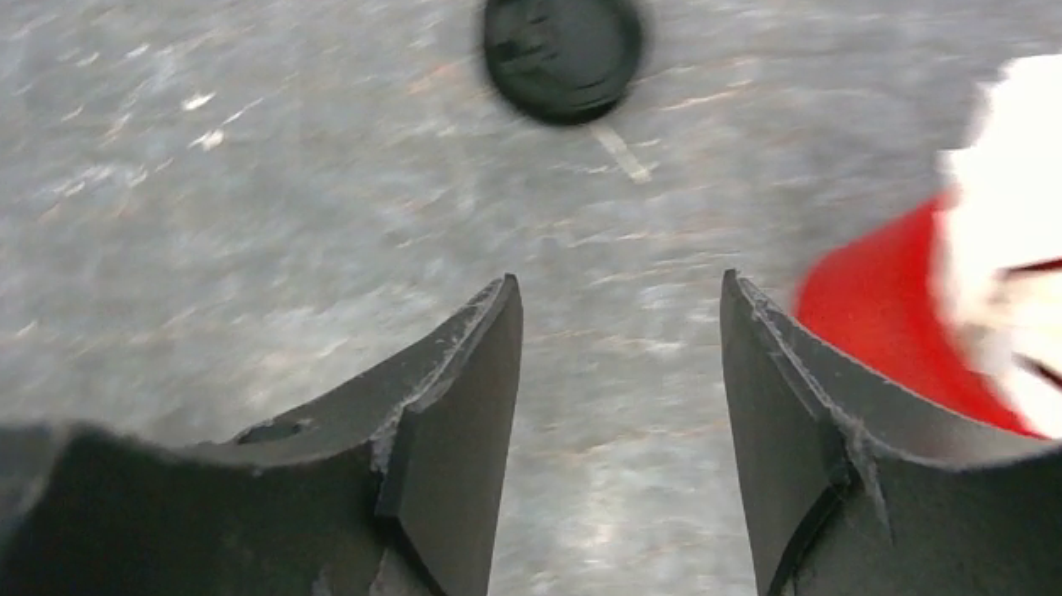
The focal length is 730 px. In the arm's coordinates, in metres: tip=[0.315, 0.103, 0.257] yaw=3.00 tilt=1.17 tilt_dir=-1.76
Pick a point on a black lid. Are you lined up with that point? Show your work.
Black lid: pixel (564, 34)
Where the gripper would land if lowered vertically: (579, 372)
Offset right in the picture ≈ -0.013 m
Offset up in the picture ≈ 0.180 m
Picture right, in the arm's axes = (cos(yaw), sin(yaw)) = (cos(3.00), sin(3.00)) = (-0.990, 0.141)
Picture up, in the arm's axes = (-sin(yaw), cos(yaw)) = (-0.141, -0.990)
Move = offset right × picture right + offset up × picture up = -0.013 × (-0.990, 0.141) + 0.180 × (-0.141, -0.990) = (-0.013, -0.180) m
New position = tip + move = (0.315, 0.103) + (-0.013, -0.180) = (0.302, -0.077) m
Length of the move = √((-0.013)² + (-0.180)²) = 0.180 m
Lined up (within 0.02 m)? 0.180 ≥ 0.02, so no
